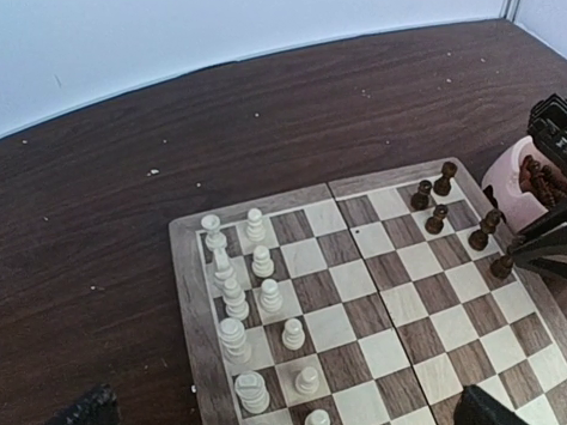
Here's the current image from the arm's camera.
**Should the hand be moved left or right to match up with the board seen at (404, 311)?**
right

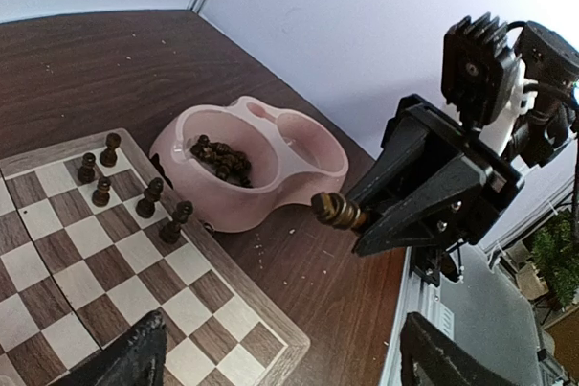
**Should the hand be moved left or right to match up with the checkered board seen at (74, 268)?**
left

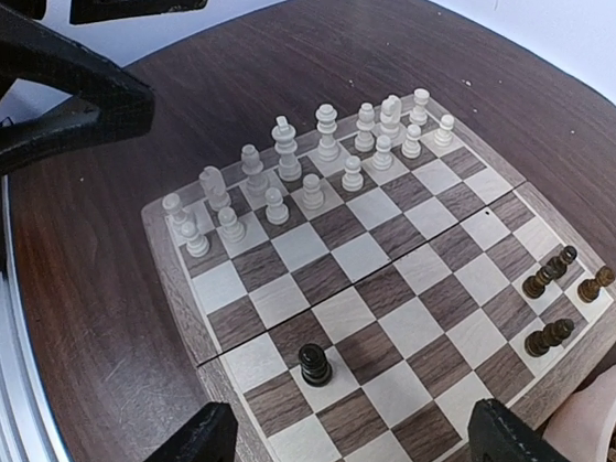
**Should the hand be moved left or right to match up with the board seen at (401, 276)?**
right

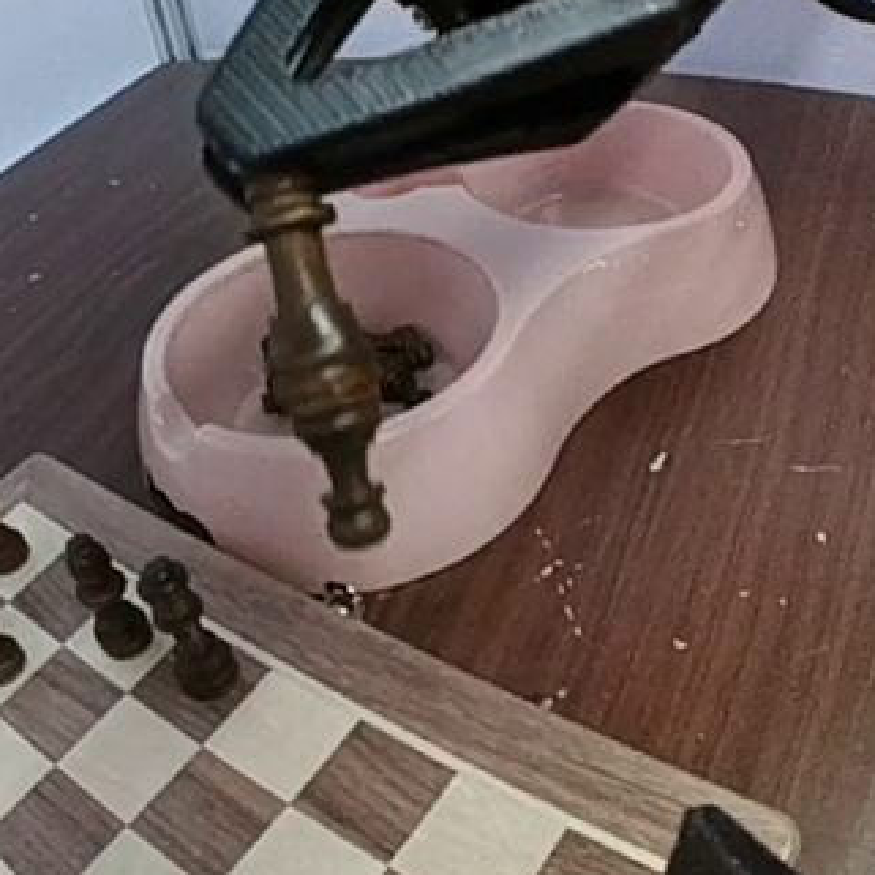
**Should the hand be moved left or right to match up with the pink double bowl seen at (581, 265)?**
right

